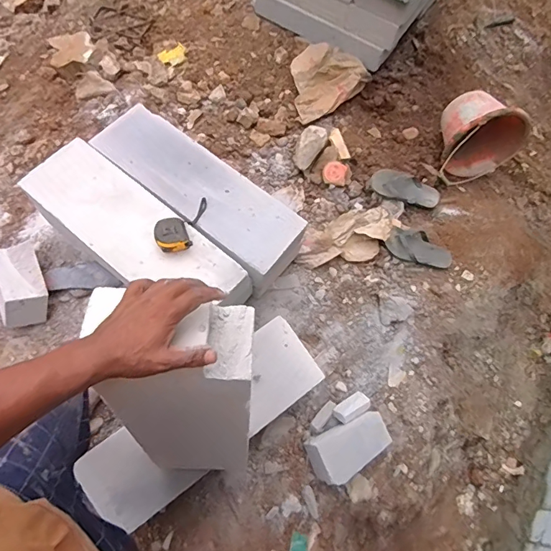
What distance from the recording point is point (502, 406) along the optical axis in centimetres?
168.9

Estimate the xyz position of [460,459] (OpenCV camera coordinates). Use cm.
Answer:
(67.4, 67.2, 158.5)

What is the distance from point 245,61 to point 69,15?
912 millimetres

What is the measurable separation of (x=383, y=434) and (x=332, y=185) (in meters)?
0.86

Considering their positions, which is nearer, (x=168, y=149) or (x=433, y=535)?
(x=168, y=149)

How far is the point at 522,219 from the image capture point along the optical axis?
5.955 ft

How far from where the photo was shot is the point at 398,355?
1400 millimetres

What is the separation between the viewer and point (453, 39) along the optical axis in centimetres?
205.5

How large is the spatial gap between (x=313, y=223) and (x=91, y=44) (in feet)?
4.03

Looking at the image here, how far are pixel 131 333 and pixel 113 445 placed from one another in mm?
740

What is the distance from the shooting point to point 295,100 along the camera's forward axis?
1736 mm

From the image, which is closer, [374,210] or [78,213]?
[78,213]

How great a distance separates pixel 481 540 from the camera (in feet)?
5.03

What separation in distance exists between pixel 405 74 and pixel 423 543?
1833 millimetres

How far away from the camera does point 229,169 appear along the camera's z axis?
1238 mm

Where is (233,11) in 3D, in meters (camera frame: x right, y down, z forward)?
(-0.190, -1.194, 1.967)

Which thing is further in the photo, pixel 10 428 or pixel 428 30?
pixel 428 30

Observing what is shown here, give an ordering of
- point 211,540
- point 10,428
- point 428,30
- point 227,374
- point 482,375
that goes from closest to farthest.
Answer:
point 10,428, point 227,374, point 211,540, point 482,375, point 428,30

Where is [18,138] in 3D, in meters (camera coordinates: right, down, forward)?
(-0.951, -0.508, 1.613)

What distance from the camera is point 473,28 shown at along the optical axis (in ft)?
6.96

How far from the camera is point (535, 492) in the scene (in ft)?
5.06

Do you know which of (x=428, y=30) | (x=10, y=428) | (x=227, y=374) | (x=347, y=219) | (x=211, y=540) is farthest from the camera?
(x=428, y=30)

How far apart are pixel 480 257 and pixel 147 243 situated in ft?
3.94
